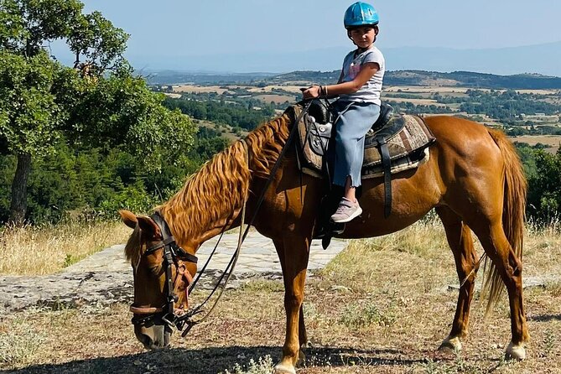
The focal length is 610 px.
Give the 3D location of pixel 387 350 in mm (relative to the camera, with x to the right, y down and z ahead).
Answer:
(862, 1316, 4875)

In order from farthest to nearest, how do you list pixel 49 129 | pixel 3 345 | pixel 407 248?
pixel 49 129 → pixel 407 248 → pixel 3 345

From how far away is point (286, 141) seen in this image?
421cm

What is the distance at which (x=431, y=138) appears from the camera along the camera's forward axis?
4.46m

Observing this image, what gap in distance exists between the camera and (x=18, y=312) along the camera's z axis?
20.1ft

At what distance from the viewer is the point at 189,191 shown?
13.3ft

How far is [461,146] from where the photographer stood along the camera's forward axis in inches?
177

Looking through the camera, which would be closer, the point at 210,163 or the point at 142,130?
the point at 210,163

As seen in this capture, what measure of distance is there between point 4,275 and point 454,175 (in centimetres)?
575

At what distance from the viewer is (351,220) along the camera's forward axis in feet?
14.0

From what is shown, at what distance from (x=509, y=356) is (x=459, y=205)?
1.19 metres

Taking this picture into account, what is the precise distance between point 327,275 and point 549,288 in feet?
8.45

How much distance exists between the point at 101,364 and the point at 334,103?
2676 millimetres

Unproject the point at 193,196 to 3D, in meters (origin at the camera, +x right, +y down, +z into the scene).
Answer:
(-0.58, 0.06, 4.04)

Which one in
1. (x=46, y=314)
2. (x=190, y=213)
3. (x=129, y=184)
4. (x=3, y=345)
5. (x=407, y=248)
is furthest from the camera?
(x=129, y=184)

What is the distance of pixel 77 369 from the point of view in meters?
4.64

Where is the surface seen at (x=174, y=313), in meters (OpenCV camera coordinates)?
(-0.68, 0.80, 3.86)

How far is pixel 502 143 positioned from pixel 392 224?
1.16 m

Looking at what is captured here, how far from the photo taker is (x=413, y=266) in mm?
8305

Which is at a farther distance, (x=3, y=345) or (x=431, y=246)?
(x=431, y=246)

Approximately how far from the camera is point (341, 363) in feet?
15.1

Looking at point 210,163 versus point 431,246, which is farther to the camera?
point 431,246

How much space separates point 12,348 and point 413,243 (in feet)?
20.4
